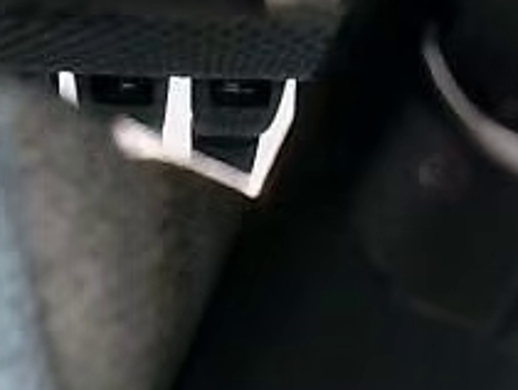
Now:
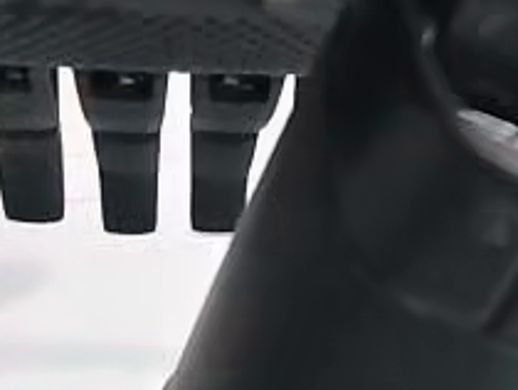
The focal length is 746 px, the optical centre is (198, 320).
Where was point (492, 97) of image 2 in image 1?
on the gripper
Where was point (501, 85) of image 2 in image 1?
on the gripper
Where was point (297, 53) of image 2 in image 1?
on the gripper
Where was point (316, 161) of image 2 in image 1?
on the gripper
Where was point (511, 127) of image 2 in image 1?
on the gripper
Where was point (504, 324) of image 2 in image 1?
on the gripper
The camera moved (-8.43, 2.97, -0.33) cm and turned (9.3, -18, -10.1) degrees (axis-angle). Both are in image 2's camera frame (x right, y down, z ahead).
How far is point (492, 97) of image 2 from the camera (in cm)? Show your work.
Match in image 1: it moves with the camera, so can't triangulate
Estimated depth ≈ 5.7 cm
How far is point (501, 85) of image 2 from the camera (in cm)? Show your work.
Match in image 1: it moves with the camera, so can't triangulate
Estimated depth ≈ 5.6 cm
